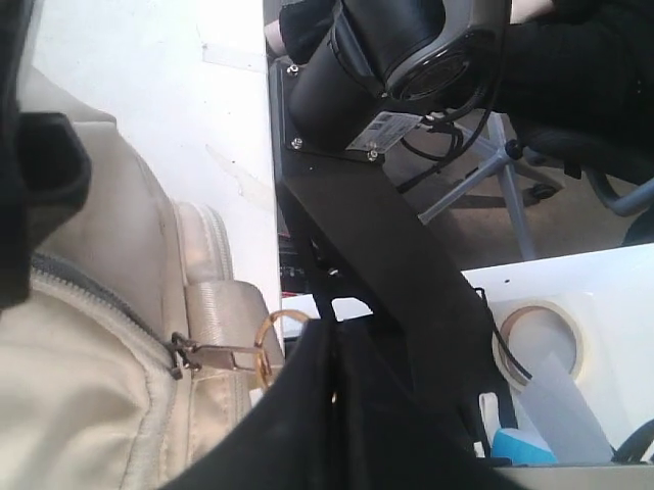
How far from the tape roll at (542, 337) is the point at (558, 282)? Roughly is fine. Spell it out. three inches
How far from the point at (428, 71) is the point at (366, 405)? Roughly is fine. Spell it out. eleven inches
How far from the point at (63, 74) is the point at (258, 152)? Roughly is fine. Spell it out. six inches
How far from the point at (376, 137) is the point at (259, 259)? Roughly is fine. Spell it out. six inches
what is distance of the point at (376, 137) to the camera
Roughly is fine. Spell it out. seventeen inches
Farther one, the point at (259, 259) or the tape roll at (542, 337)? the tape roll at (542, 337)
